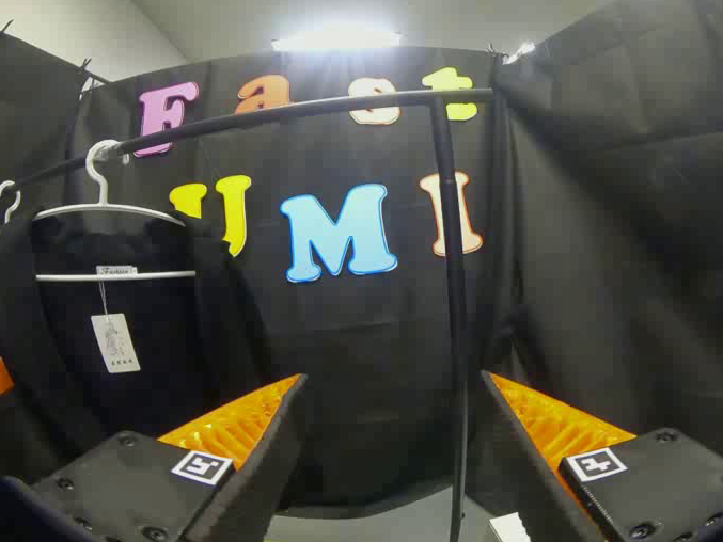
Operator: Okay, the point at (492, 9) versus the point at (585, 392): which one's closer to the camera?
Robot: The point at (585, 392).
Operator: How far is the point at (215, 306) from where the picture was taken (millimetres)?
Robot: 410 millimeters from the camera.
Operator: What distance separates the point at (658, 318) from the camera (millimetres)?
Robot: 564 millimeters, roughly.
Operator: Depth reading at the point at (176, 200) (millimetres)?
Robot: Around 1078 millimeters.
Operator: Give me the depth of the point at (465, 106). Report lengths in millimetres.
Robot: Somewhere near 1069 millimeters.
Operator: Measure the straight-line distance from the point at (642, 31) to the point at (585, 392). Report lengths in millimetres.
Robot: Roughly 1131 millimeters in a straight line.
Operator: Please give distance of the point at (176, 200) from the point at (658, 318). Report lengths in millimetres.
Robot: Around 1502 millimeters.
